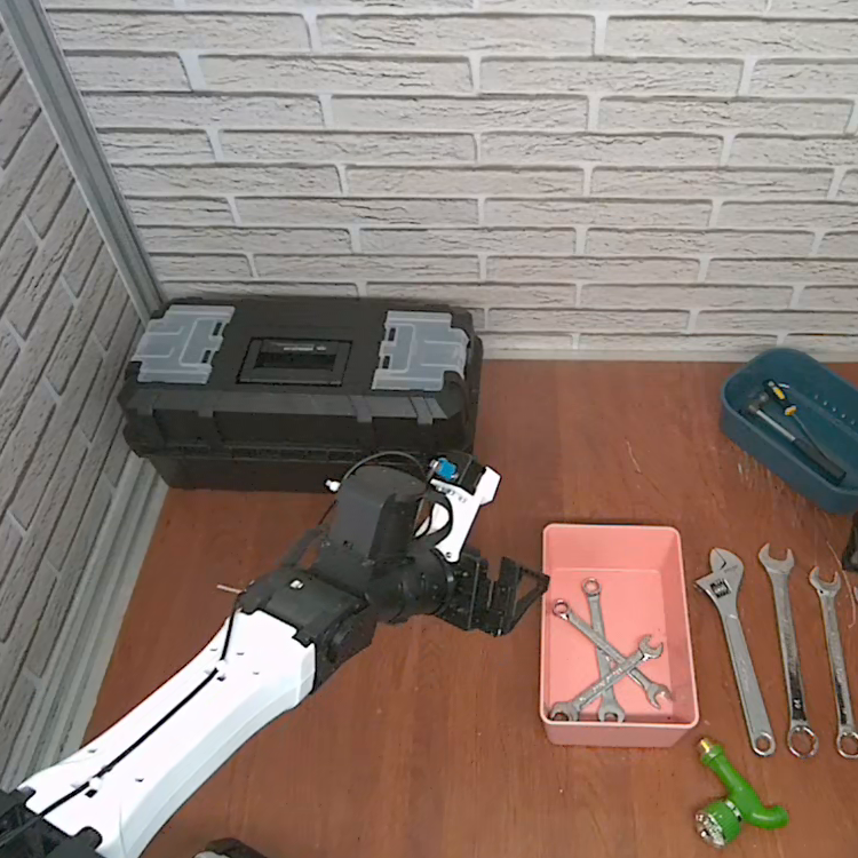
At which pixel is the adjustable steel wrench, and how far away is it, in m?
(721, 585), 0.983 m
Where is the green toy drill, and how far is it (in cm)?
(721, 821), 79.4 cm
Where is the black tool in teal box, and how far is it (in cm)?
(772, 400), 117.0 cm
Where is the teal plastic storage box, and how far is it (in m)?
(788, 412), 1.155 m
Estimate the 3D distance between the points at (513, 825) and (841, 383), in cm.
70.0
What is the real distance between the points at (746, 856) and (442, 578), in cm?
42.0
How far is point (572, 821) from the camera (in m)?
0.821
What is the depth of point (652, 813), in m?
0.834
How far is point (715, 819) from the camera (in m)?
0.797
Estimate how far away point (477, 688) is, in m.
0.916
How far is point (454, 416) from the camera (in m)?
0.946
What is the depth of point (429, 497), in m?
0.662
